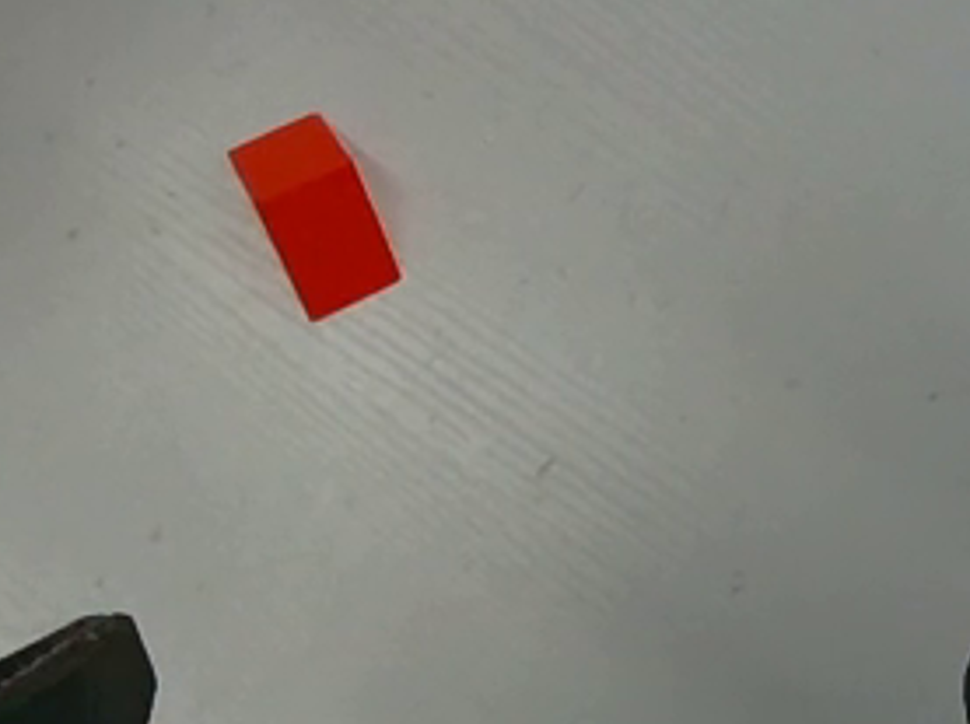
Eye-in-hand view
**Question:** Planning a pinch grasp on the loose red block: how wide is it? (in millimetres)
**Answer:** 24mm

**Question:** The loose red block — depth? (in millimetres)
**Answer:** 319mm

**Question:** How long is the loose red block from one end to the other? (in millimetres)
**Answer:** 46mm

